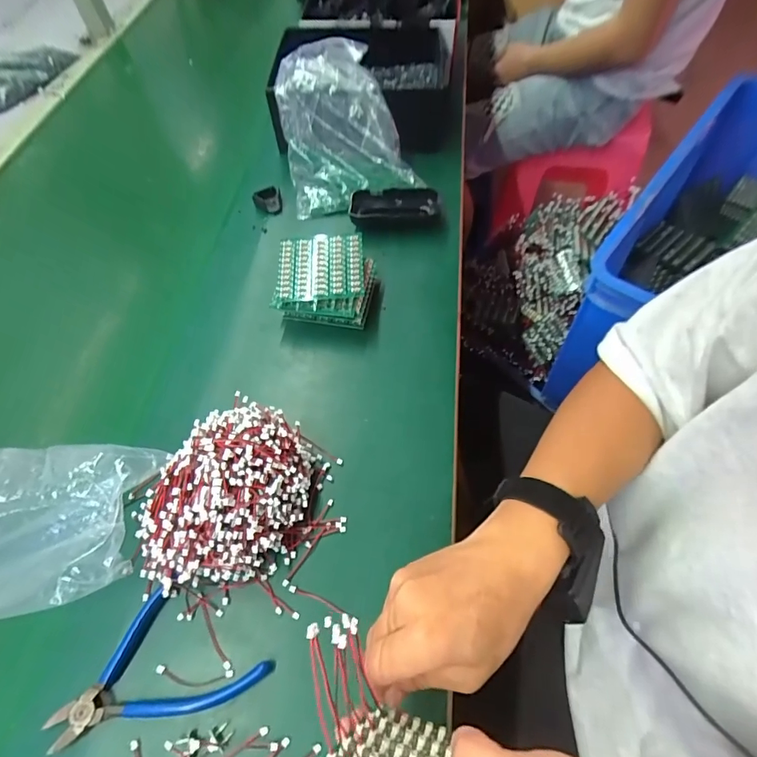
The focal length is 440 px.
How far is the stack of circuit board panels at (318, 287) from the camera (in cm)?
46.9
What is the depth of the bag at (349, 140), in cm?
55.8
